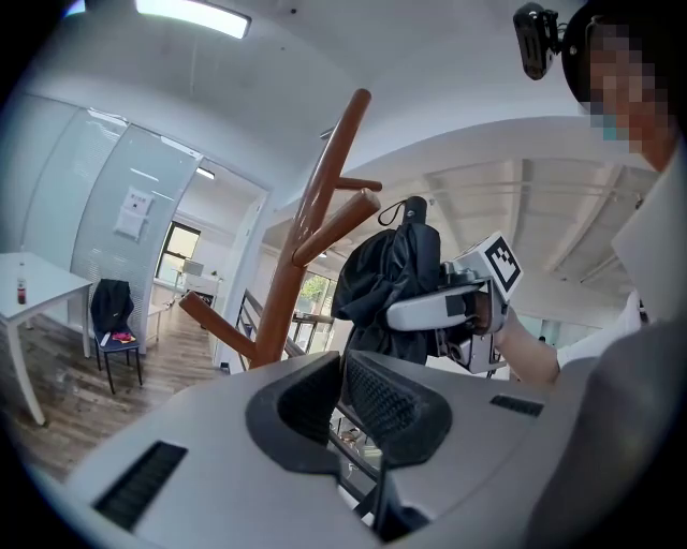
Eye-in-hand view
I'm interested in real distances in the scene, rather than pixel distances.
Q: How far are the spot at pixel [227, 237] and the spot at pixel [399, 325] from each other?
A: ~172.1 in
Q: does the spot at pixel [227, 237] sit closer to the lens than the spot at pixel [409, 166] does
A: No
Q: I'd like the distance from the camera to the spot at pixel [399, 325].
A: ~4.7 in
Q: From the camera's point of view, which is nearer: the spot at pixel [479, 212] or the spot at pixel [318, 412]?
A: The spot at pixel [318, 412]
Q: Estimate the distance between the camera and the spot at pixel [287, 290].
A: ~6.0 in
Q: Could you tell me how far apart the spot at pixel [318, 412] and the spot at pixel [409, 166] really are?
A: ~41.6 in
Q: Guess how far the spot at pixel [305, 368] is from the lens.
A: ~3.1 in
